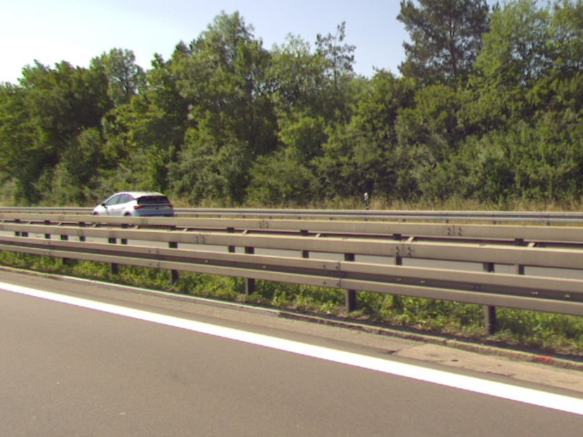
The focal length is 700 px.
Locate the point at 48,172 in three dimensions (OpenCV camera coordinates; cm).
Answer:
(-2096, -406, 6599)

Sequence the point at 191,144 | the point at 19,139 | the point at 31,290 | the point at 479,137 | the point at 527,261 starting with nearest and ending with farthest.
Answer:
1. the point at 527,261
2. the point at 31,290
3. the point at 479,137
4. the point at 191,144
5. the point at 19,139

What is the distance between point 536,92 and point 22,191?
52.5m

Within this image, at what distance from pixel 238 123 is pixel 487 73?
60.4ft

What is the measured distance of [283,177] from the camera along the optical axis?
3896 cm

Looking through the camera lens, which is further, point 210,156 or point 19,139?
point 19,139

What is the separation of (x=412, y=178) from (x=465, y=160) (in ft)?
10.8

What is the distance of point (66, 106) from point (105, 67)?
6.34m

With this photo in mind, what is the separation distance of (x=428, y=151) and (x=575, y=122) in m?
6.83

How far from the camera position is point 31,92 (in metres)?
64.0

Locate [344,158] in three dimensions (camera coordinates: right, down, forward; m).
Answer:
(2.66, -2.90, 34.83)

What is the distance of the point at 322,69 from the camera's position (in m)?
40.2

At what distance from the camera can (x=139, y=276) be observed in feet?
41.2

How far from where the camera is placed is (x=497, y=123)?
29.9 m

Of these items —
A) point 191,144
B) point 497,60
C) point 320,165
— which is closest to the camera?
point 497,60

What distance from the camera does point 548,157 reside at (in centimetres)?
2595

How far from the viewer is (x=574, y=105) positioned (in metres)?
26.9

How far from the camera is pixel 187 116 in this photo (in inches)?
1777

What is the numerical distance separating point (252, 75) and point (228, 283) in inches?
1245

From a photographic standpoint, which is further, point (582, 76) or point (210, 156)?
point (210, 156)

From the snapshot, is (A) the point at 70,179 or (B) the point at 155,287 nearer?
(B) the point at 155,287

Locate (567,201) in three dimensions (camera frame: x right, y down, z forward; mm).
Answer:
(10289, -583, 24892)

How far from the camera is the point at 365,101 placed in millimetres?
35459
